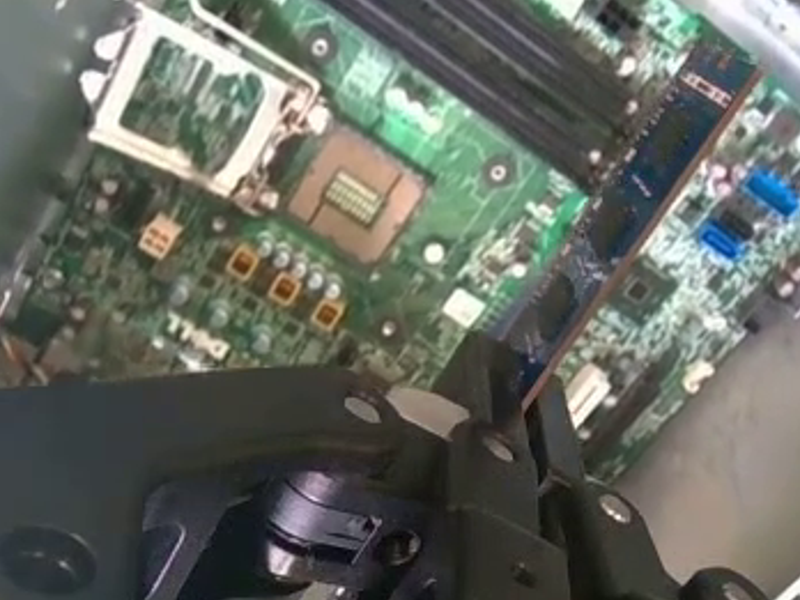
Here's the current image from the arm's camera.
sensor-to-processor chip at (x=359, y=194) distance: 33.5 cm
object width the processor chip at (x=359, y=194): 4.0 cm
